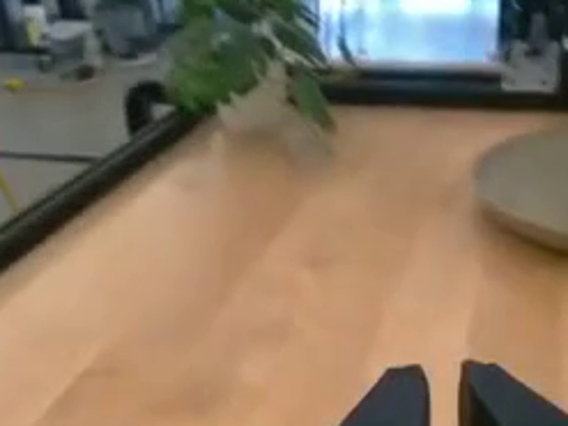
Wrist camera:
Q: Camera distance of point 447,286? Reply in plain English.
A: I'd estimate 16.1 inches.
Q: quick check: point 366,58 or point 523,238 closer to cam? Reply in plain English.
A: Should be point 523,238.
Q: Along the viewing direction, how far away is point 564,10? Reply in plain English.
A: Somewhere near 25.4 inches.
Q: Depth reading at point 286,160? Reply in plain English.
A: I'd say 23.8 inches.
Q: i need the depth for point 405,263
Reply in plain English.
A: Somewhere near 17.2 inches.
